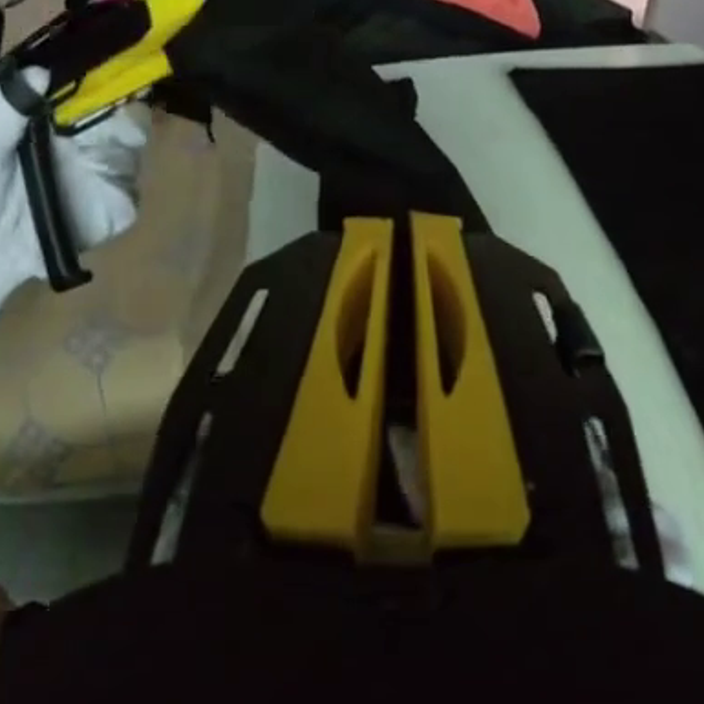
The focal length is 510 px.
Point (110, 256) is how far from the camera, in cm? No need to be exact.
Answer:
Approx. 65 cm.
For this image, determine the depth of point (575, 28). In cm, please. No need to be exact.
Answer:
Approx. 85 cm.
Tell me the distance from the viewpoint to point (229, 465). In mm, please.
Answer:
Approx. 72 mm.
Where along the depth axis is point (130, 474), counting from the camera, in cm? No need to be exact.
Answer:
Approx. 56 cm.
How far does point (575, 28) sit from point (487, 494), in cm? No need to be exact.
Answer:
Approx. 113 cm.
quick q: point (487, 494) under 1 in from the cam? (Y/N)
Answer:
N.
